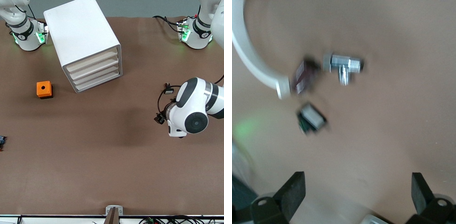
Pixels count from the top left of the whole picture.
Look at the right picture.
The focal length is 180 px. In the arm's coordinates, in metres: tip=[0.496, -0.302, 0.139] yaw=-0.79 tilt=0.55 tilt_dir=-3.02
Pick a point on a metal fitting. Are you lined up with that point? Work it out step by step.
Metal fitting: at (342, 65)
Where the gripper would land: (394, 110)
Offset right in the image ≈ -0.074 m
Offset up in the image ≈ 0.069 m
Image right, in the arm's axes = (cos(yaw), sin(yaw)) = (cos(-0.79), sin(-0.79)) = (0.704, -0.710)
Image up, in the arm's axes = (-sin(yaw), cos(yaw)) = (0.710, 0.704)
Move = offset right × image right + offset up × image up = -0.074 × (0.704, -0.710) + 0.069 × (0.710, 0.704) = (-0.003, 0.101) m
New position = tip + move = (0.496, -0.302) + (-0.003, 0.101) = (0.493, -0.201) m
Length of the move = √((-0.003)² + 0.101²) = 0.101 m
Lined up (within 0.02 m)? 0.101 ≥ 0.02, so no
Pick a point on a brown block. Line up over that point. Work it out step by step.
Brown block: at (304, 75)
Where the gripper would land: (394, 110)
Offset right in the image ≈ -0.142 m
Offset up in the image ≈ 0.050 m
Image right, in the arm's axes = (cos(yaw), sin(yaw)) = (cos(-0.79), sin(-0.79)) = (0.704, -0.710)
Image up, in the arm's axes = (-sin(yaw), cos(yaw)) = (0.710, 0.704)
Move = offset right × image right + offset up × image up = -0.142 × (0.704, -0.710) + 0.050 × (0.710, 0.704) = (-0.064, 0.136) m
New position = tip + move = (0.496, -0.302) + (-0.064, 0.136) = (0.432, -0.166) m
Length of the move = √((-0.064)² + 0.136²) = 0.150 m
Lined up before moving (within 0.02 m)? 0.150 ≥ 0.02, so no
